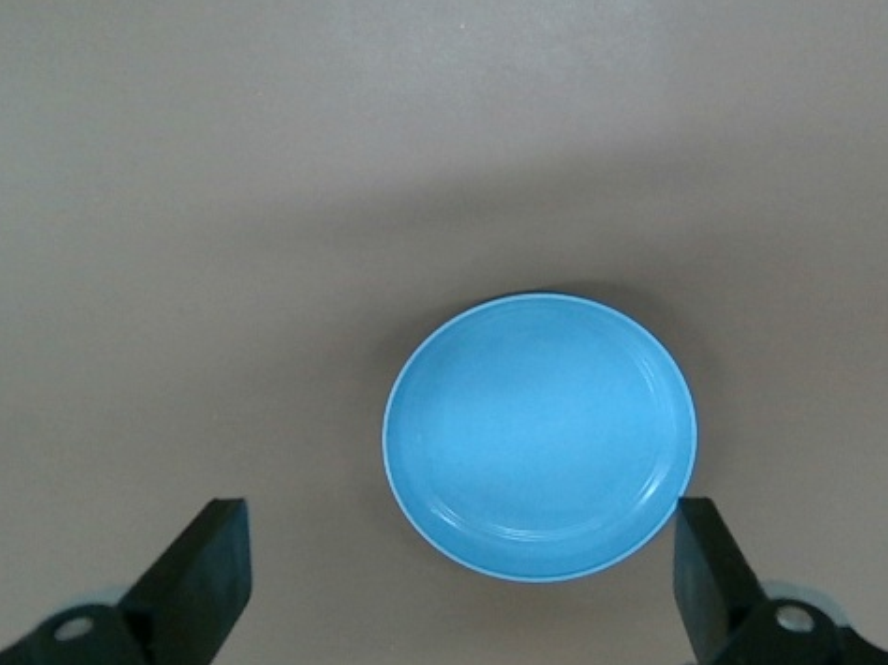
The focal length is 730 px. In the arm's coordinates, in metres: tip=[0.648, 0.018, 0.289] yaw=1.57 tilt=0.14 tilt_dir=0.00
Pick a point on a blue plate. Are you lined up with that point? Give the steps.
Blue plate: pixel (538, 424)
Going straight down, the gripper lands at: (493, 229)
Offset right in the image ≈ 0.026 m
Offset up in the image ≈ -0.129 m
Image right, in the arm's axes = (cos(yaw), sin(yaw)) = (cos(1.57), sin(1.57)) = (0.001, 1.000)
Image up, in the arm's axes = (-sin(yaw), cos(yaw)) = (-1.000, 0.001)
Move = offset right * image right + offset up * image up = 0.026 * (0.001, 1.000) + (-0.129) * (-1.000, 0.001) = (0.129, 0.026) m
New position = tip + move = (0.648, 0.018) + (0.129, 0.026) = (0.777, 0.044) m
Distance to move = sqrt(0.129^2 + 0.026^2) = 0.132 m
Lined up (within 0.02 m)? 0.132 >= 0.02, so no
